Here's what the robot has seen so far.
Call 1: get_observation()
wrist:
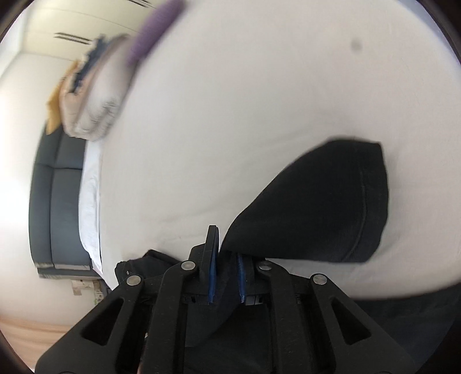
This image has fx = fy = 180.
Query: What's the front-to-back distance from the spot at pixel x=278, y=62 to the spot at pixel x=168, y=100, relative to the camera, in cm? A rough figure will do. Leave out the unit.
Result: 23
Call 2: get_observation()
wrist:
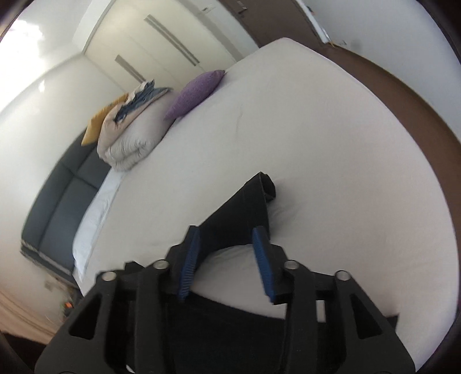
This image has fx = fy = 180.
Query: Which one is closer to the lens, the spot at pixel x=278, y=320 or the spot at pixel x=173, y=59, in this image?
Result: spot at pixel x=278, y=320
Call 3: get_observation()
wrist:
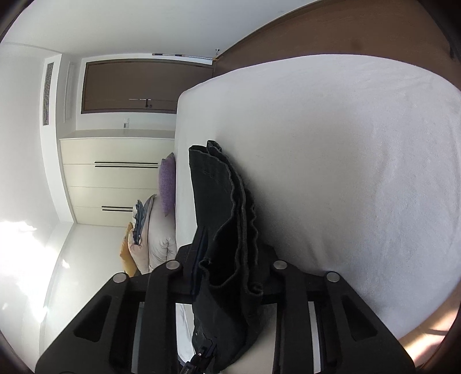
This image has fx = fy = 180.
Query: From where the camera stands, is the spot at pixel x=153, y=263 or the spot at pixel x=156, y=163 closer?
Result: spot at pixel x=153, y=263
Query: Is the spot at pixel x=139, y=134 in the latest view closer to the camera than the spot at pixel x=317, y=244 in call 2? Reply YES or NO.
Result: NO.
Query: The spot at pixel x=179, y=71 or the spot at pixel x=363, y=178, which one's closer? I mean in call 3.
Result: spot at pixel x=363, y=178
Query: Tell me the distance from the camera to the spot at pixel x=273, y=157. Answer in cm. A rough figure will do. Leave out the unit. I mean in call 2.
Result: 40
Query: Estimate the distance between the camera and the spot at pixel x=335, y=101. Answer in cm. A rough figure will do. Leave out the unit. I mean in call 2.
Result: 36
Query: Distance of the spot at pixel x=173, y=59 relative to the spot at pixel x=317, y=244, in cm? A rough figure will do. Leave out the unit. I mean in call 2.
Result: 257
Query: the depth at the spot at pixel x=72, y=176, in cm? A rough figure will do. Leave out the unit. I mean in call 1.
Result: 117
